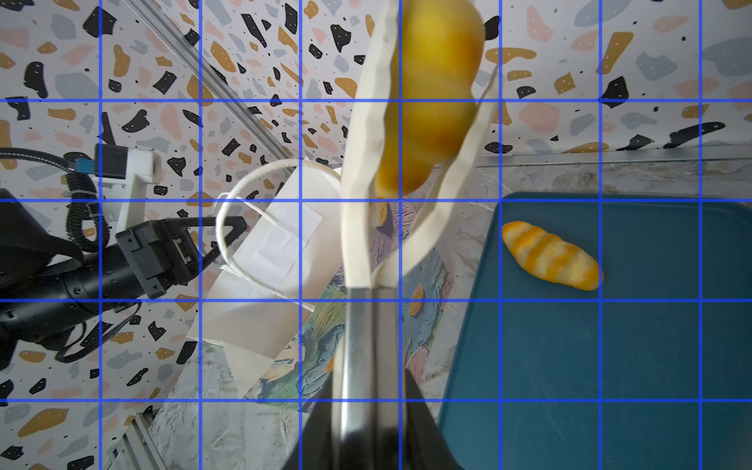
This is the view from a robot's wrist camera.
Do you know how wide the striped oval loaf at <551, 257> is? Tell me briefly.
Probably around 5.5 cm.
